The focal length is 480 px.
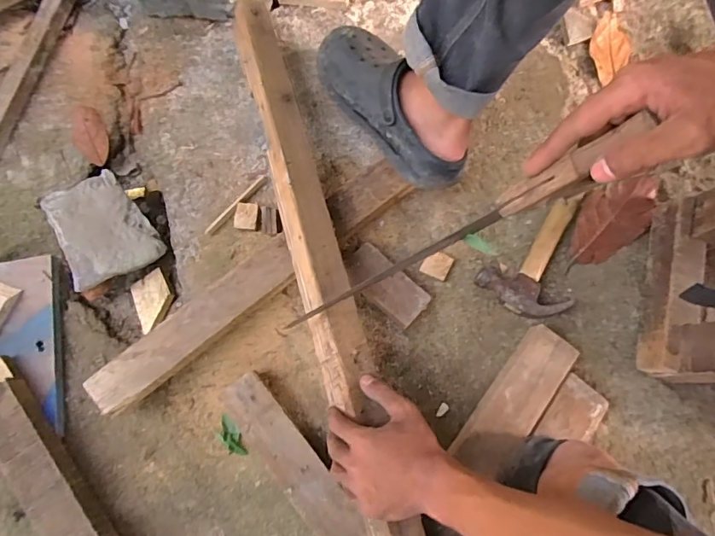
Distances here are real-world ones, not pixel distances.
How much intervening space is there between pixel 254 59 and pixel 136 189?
0.280m

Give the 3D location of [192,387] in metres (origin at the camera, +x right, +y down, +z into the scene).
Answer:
(-0.223, 0.162, 0.647)

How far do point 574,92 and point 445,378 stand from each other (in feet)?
1.592

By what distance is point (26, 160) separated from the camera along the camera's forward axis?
0.720 metres

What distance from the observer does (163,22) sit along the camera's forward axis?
2.478 ft

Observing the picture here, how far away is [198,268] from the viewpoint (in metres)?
0.674

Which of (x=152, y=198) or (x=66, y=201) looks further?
(x=152, y=198)

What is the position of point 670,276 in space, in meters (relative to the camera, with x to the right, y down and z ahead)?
(0.391, 0.011, 0.598)

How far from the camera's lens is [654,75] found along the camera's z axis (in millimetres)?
286

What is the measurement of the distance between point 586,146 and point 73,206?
0.598 meters

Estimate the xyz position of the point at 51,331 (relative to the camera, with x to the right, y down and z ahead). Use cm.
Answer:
(-41.6, 8.6, 65.0)

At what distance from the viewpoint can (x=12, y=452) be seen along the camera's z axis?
0.573 meters

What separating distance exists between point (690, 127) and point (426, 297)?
380 millimetres

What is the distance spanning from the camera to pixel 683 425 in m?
0.616

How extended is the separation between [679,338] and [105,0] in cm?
97.3

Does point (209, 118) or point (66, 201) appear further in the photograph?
point (209, 118)

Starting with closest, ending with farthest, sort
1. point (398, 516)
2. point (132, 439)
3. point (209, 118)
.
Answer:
point (398, 516) → point (132, 439) → point (209, 118)

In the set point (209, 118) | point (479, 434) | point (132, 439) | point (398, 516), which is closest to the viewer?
point (398, 516)

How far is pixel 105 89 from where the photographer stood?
0.737 metres

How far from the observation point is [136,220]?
652 millimetres

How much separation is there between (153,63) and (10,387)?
1.653 feet

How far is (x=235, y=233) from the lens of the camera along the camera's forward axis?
2.232 ft
